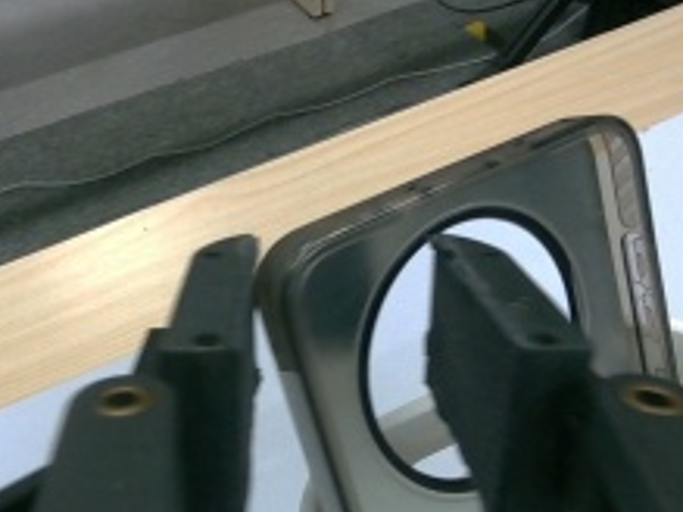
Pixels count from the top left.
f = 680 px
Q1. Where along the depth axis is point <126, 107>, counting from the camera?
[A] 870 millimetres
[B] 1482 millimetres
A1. [B] 1482 millimetres

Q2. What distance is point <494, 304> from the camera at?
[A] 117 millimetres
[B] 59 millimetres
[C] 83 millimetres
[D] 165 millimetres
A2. [C] 83 millimetres

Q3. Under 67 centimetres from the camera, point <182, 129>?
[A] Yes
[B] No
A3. [B] No

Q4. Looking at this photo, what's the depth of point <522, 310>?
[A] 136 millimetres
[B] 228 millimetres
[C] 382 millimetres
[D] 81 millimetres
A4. [D] 81 millimetres

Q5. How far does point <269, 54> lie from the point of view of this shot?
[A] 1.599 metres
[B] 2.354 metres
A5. [A] 1.599 metres

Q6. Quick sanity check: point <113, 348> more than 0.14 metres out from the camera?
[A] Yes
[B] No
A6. [A] Yes

